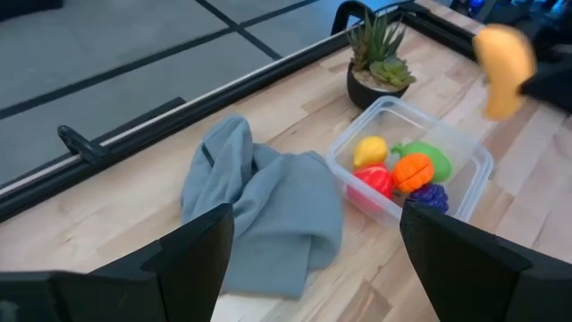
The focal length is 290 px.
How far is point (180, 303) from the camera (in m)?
0.07
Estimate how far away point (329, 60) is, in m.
0.57
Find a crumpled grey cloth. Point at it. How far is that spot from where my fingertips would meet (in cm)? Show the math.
Where the fingertips would meet: at (315, 214), depth ~ 11.0 cm
Crumpled grey cloth: at (259, 215), depth ~ 30.7 cm
Ahead = object depth - fingertip depth = 30.7 - 11.0 = 19.7 cm
Right of the fingertips ~ -4.1 cm
Down from the fingertips ~ 3.5 cm
Straight-line distance = sqrt(ahead**2 + right**2 + down**2) = sqrt(19.7**2 + (-4.1)**2 + 3.5**2) = 20.4 cm
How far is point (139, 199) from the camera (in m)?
0.35
